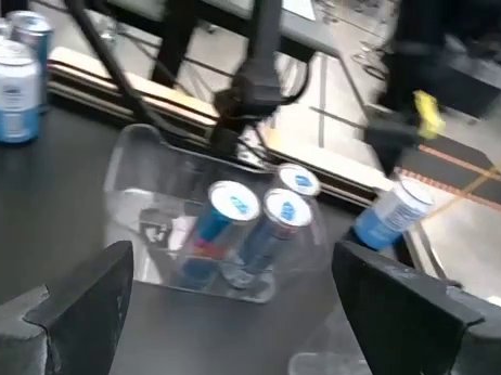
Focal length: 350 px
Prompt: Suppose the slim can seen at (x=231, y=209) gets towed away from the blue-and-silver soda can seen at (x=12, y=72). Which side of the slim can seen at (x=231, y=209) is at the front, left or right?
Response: right

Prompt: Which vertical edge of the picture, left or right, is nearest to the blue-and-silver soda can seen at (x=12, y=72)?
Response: left

